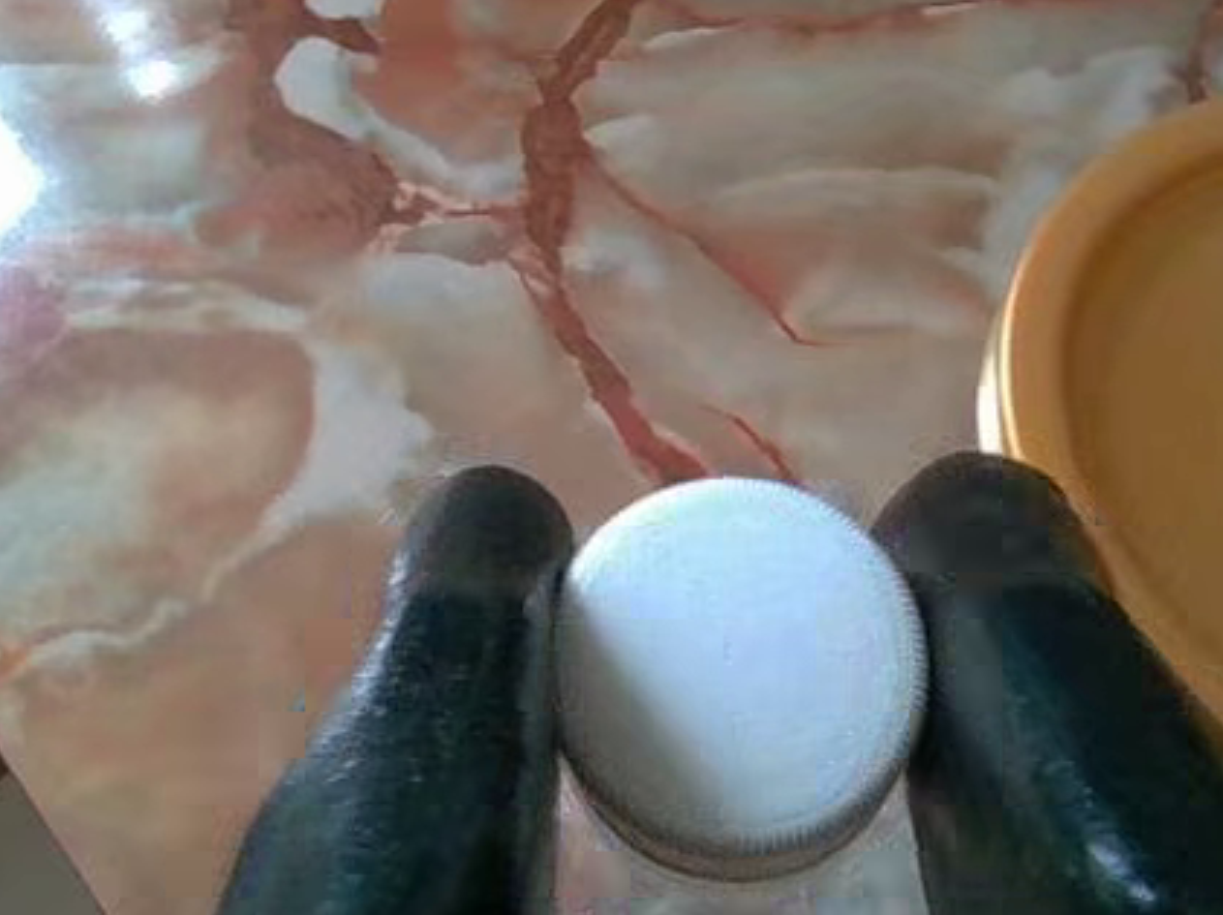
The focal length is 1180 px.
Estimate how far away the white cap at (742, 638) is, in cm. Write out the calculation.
Physical size ~ 2.9 cm
Opposite edges: (742, 480), (742, 875)
Size in pixels = 875 - 480 = 395 px
Distance = focal length * physical size / size in pixels = 1180 * 2.9 / 395 = 8.7 cm
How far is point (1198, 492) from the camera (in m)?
0.174
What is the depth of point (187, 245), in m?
0.268
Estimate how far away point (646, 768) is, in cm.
8.1
